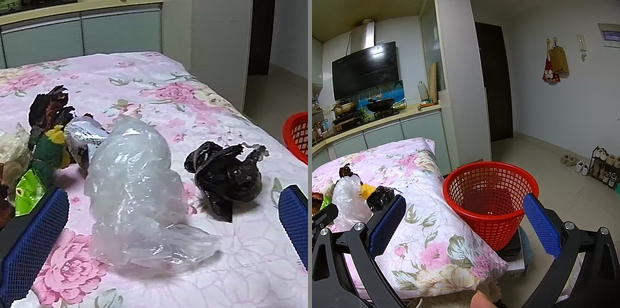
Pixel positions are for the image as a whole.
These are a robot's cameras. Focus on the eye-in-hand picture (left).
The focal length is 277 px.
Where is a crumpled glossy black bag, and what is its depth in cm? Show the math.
Pixel: (224, 176)
Edge pixels: (222, 221), (226, 146)
Size in the image = √((226 − 222)² + (221 − 146)²) = 75 px
Actual size ≈ 6.1 cm
Depth = focal length × actual size ÷ size in the image = 277 × 6.1 ÷ 75 = 22.5 cm
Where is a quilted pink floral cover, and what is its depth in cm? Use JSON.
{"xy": [127, 301], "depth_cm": 14.4}
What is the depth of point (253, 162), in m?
0.206
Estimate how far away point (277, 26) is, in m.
2.333
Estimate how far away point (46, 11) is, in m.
1.026
